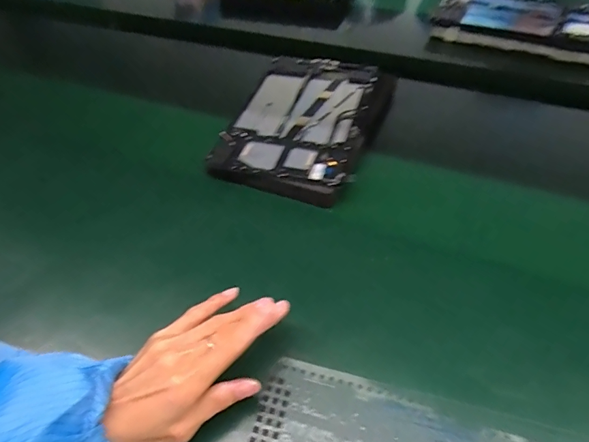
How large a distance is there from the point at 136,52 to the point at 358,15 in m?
0.559

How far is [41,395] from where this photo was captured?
221 millimetres

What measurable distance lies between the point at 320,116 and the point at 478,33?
1.110 ft

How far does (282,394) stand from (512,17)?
66.5cm

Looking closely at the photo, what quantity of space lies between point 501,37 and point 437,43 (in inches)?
3.68

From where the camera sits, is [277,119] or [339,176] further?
[277,119]

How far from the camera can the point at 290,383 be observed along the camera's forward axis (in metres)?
0.297

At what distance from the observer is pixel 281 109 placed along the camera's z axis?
0.495 meters

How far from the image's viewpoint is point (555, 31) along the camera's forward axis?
59.6 centimetres

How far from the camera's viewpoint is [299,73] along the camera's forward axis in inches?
21.82

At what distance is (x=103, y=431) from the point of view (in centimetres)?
23.9

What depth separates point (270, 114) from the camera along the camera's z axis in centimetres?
48.8

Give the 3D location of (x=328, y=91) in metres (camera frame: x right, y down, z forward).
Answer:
(0.044, -0.168, 0.519)

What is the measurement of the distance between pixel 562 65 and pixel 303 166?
469 millimetres

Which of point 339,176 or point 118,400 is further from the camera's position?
point 339,176

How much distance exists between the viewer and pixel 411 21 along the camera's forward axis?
1.021 m

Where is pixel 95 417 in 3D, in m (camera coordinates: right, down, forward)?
(-0.118, 0.117, 0.238)

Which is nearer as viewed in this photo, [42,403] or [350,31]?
[42,403]

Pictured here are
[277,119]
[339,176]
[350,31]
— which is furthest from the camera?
[350,31]

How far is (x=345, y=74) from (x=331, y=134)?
130mm

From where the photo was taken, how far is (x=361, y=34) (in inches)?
40.43

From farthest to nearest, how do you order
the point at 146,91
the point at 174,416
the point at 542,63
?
the point at 146,91
the point at 542,63
the point at 174,416

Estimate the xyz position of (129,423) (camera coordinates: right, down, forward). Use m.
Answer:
(-0.099, 0.122, 0.242)
